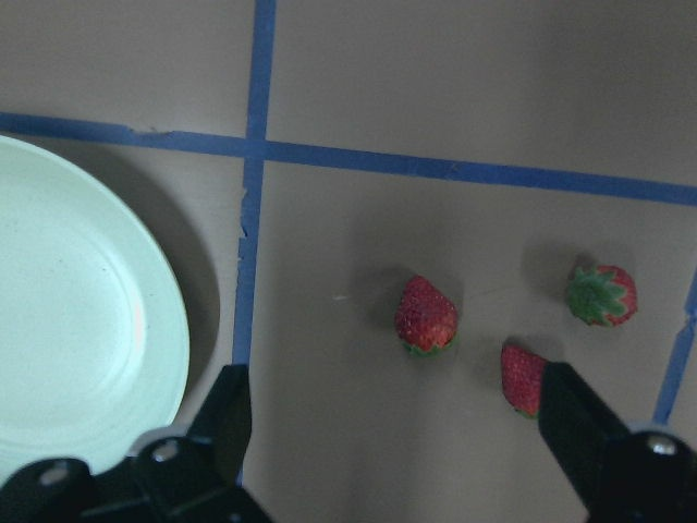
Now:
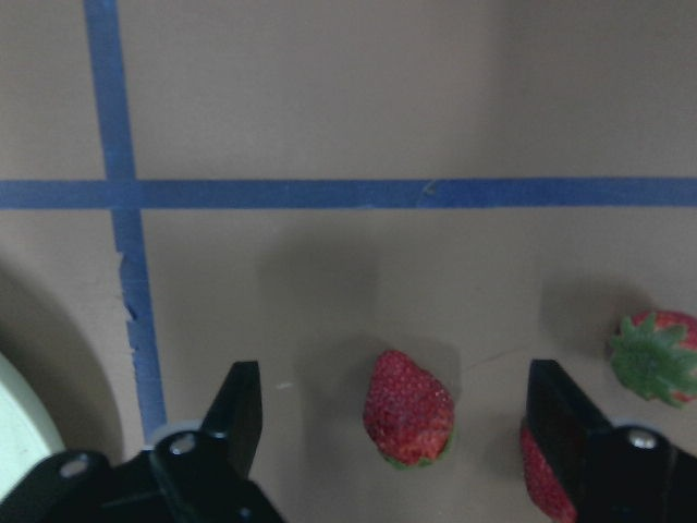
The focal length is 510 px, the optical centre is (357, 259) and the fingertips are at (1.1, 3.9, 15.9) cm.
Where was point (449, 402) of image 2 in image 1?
[455, 311]
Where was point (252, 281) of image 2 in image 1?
[329, 219]
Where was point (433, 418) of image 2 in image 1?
[444, 318]
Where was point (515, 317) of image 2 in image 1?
[504, 263]
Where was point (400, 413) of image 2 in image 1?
[422, 311]
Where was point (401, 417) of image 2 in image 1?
[423, 313]
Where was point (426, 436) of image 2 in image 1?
[438, 328]
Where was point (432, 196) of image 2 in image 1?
[457, 172]
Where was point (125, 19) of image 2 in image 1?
[278, 38]
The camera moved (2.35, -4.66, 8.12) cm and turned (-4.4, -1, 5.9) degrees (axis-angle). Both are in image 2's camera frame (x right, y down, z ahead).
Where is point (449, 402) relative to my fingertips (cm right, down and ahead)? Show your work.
Same point in image 1: (455, 311)
Lens distortion: small
Corrected for the turn = (455, 311) rotated by (4.4, 1, -5.9) degrees = (467, 261)
Shift in y = 261 − 402 = -141 px
Pixels from centre = 261 − 259 = 2 px
Depth = (focal length × move down − pixels from centre × move ahead) ÷ shift = (510 × (-4.66) − 2 × 8.12) ÷ (-141) = (-2376.6 − 16.24) ÷ (-141) = -2392.84 ÷ (-141) = 17.0 cm
Right of the camera = (x − centre x) × depth ÷ focal length = (449 − 357) × 17.0 ÷ 510 = 3.1 cm
Down from the camera = (y − centre y) × depth ÷ focal length = (402 − 259) × 17.0 ÷ 510 = 4.8 cm
From the fingertips = (right, down, depth) − fingertips = (3.1, 4.8, 17.0) − (1.1, 3.9, 15.9) = (2.0, 0.9, 1.1) cm
Is that point where the fingertips would close? maybe
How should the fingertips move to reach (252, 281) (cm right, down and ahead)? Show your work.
Same point in image 1: (329, 219)
Lens distortion: small
Corrected for the turn = (329, 219) rotated by (4.4, 1, -5.9) degrees = (332, 182)
Shift in y = 182 − 281 = -99 px
Pixels from centre = 182 − 259 = -77 px
Depth = (focal length × move down − pixels from centre × move ahead) ÷ shift = (510 × (-4.66) − (-77) × 8.12) ÷ (-99) = (-2376.6 − (-625.24)) ÷ (-99) = -1751.36 ÷ (-99) = 17.7 cm
Right of the camera = (x − centre x) × depth ÷ focal length = (252 − 357) × 17.7 ÷ 510 = -3.6 cm
Down from the camera = (y − centre y) × depth ÷ focal length = (281 − 259) × 17.7 ÷ 510 = 0.8 cm
From the fingertips = (right, down, depth) − fingertips = (-3.6, 0.8, 17.7) − (1.1, 3.9, 15.9) = (-4.7, -3.1, 1.8) cm
Is that point where the fingertips would close? no
